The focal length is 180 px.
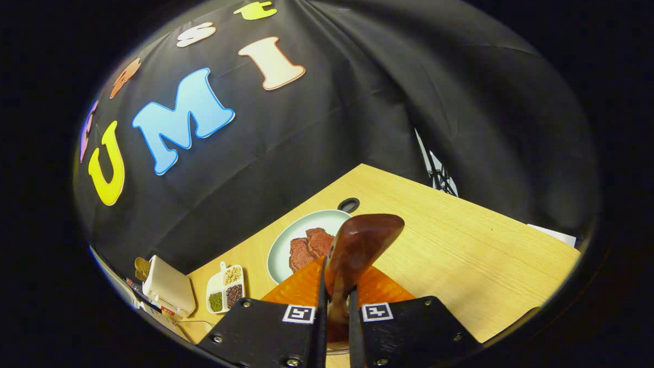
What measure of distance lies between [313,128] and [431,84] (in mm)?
435

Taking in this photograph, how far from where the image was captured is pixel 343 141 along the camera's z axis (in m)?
0.585

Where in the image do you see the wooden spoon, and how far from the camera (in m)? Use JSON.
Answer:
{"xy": [362, 244], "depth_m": 0.069}

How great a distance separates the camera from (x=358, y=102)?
553mm

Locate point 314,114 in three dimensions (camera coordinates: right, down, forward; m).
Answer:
(-0.042, -0.260, 0.536)

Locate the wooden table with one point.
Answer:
[477,258]

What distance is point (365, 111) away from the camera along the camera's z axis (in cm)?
56.4

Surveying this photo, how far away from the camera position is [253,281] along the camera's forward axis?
29.1 centimetres

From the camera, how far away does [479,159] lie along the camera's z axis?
423 millimetres

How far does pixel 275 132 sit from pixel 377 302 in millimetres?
543

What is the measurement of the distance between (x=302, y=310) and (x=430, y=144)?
68.2cm

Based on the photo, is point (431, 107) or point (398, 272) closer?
point (398, 272)

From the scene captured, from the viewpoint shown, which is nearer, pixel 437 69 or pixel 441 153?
pixel 437 69

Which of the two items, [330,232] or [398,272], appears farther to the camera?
[330,232]

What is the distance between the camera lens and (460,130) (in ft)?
1.399

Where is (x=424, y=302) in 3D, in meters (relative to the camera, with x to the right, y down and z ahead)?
(0.047, 0.067, 0.058)

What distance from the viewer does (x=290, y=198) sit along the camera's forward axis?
57.0cm

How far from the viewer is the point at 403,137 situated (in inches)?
22.73

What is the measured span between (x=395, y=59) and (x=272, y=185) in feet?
2.117
